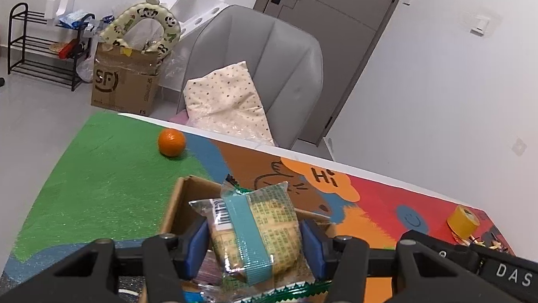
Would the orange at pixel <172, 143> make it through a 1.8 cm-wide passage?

no

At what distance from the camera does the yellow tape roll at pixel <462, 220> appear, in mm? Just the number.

561

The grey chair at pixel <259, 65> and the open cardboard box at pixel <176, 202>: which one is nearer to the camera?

open cardboard box

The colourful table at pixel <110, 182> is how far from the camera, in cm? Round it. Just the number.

34

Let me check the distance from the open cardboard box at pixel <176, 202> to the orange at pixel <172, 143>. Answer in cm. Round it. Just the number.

20

